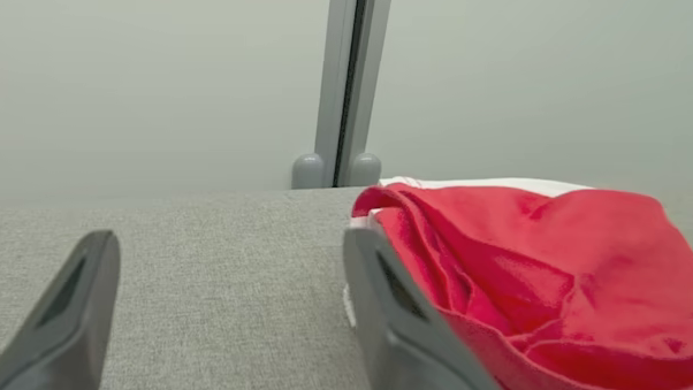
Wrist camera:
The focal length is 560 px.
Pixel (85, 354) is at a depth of 7.4 centimetres.
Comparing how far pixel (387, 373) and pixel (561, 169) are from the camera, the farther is pixel (561, 169).
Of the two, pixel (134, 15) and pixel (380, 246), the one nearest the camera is pixel (380, 246).
